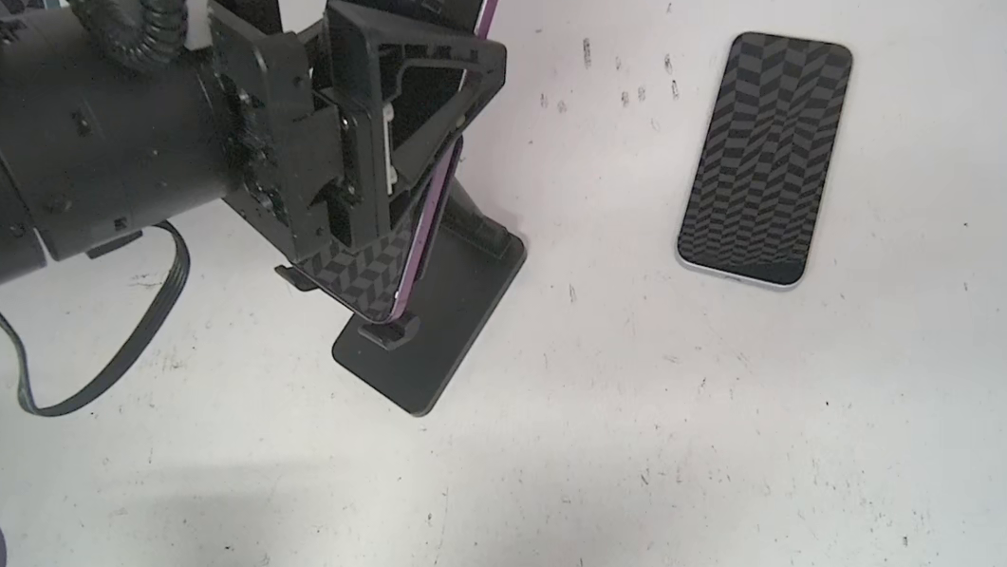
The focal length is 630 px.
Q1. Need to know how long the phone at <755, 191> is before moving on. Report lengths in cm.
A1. about 15.4 cm

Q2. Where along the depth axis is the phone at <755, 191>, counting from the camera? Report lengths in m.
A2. about 0.368 m

